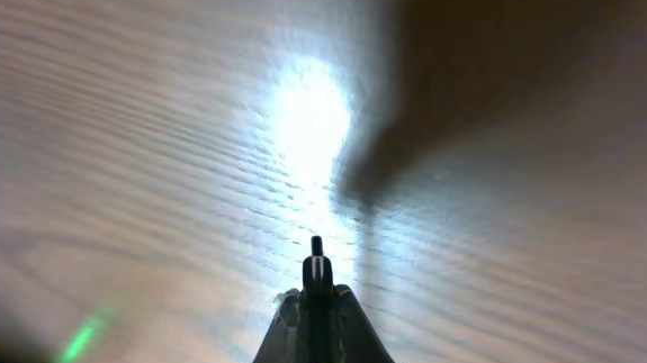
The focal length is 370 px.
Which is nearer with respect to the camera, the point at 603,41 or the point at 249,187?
the point at 603,41

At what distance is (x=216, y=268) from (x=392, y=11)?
0.11 meters

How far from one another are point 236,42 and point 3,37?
0.08 meters

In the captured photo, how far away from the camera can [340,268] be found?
12.5 cm

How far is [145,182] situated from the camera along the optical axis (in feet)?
0.41

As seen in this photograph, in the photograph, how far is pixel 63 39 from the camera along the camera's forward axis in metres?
0.10

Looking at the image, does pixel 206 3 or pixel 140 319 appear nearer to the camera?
pixel 206 3

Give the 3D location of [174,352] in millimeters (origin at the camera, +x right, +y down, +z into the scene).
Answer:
(-81, 93, 193)

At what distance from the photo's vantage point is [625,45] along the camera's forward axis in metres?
0.07

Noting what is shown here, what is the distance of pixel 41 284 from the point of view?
0.623ft

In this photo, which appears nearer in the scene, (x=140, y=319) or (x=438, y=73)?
(x=438, y=73)

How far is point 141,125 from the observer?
0.11 meters

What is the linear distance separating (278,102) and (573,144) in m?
0.07

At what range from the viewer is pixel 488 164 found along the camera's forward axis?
0.09 meters

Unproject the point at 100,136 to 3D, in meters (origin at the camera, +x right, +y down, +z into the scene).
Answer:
(-0.074, -0.015, 0.118)

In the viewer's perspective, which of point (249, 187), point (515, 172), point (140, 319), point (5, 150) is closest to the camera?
point (515, 172)

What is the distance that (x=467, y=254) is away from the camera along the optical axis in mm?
108

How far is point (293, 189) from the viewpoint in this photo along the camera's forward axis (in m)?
0.11

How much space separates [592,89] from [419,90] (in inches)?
1.35

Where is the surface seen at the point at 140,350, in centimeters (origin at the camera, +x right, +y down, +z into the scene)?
(-10.5, 9.7, 20.3)

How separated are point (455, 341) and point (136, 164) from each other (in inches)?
5.03

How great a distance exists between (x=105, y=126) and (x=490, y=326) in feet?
0.47

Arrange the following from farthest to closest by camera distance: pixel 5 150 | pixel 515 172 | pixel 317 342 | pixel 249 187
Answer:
pixel 5 150 > pixel 249 187 > pixel 515 172 > pixel 317 342
